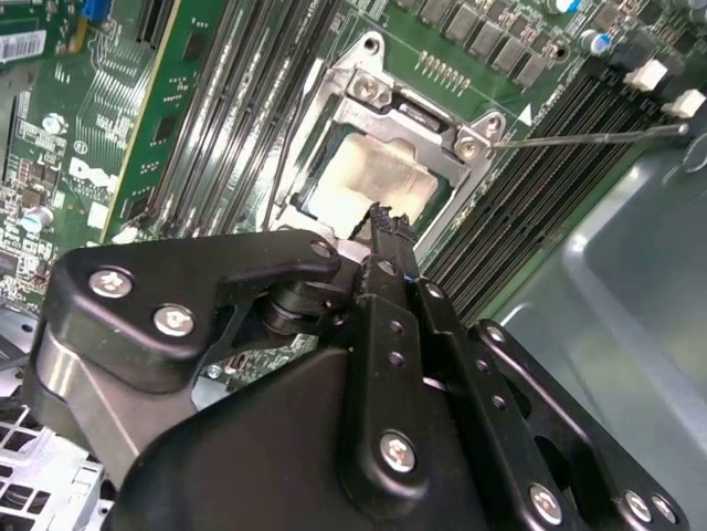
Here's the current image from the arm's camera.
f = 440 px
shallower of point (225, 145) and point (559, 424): point (559, 424)
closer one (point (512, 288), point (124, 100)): point (124, 100)
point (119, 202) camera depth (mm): 152
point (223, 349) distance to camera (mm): 95
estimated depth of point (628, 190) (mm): 184
